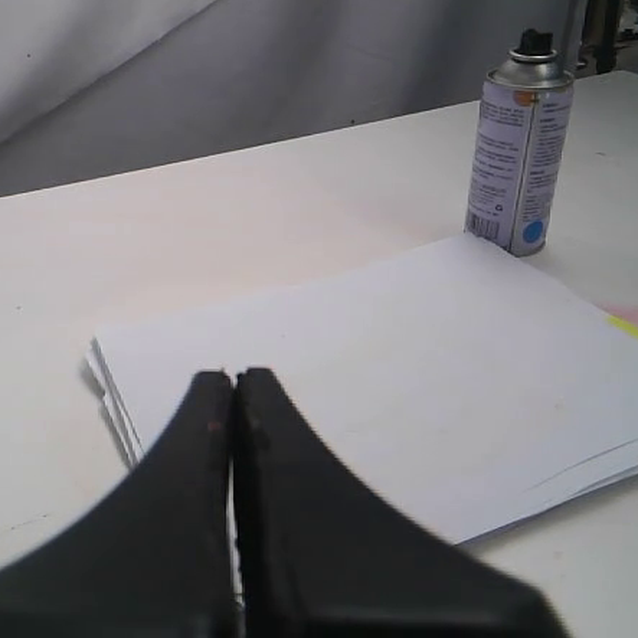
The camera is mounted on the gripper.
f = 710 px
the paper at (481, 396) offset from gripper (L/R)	5.6 inches to the right.
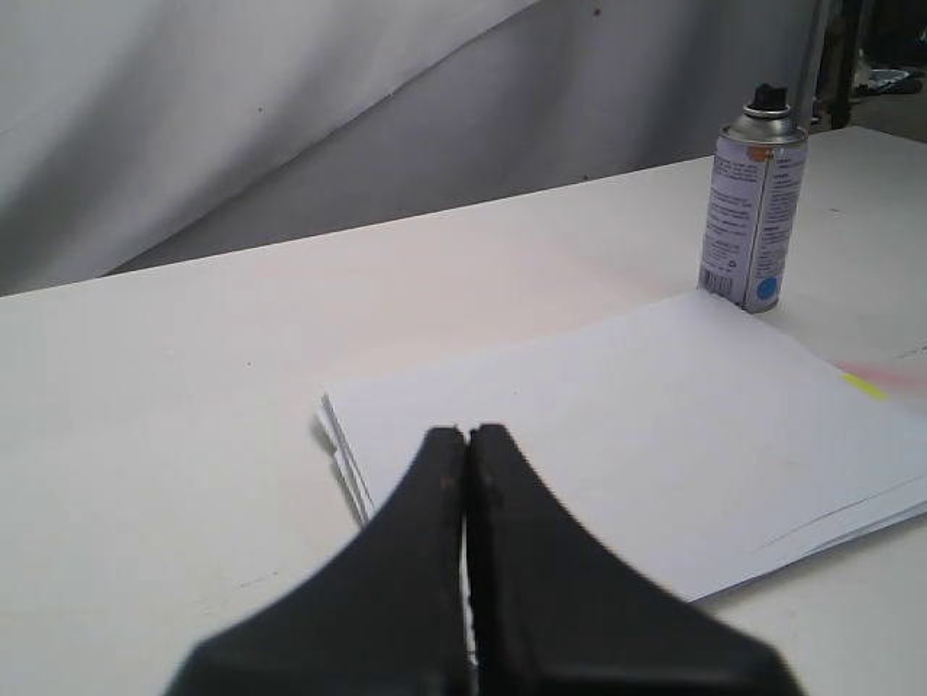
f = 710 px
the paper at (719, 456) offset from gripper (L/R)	5.6 inches to the right.
